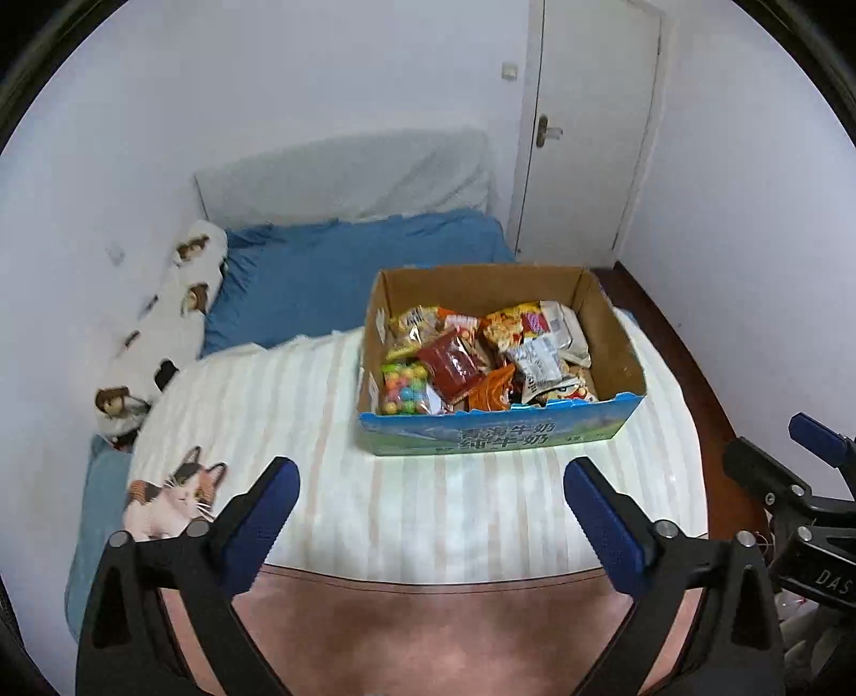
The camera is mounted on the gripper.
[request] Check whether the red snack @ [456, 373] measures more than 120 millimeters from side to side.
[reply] No.
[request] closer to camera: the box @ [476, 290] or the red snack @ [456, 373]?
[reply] Going with the red snack.
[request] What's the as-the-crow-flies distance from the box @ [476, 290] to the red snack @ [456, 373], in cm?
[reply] approx 15.5 centimeters
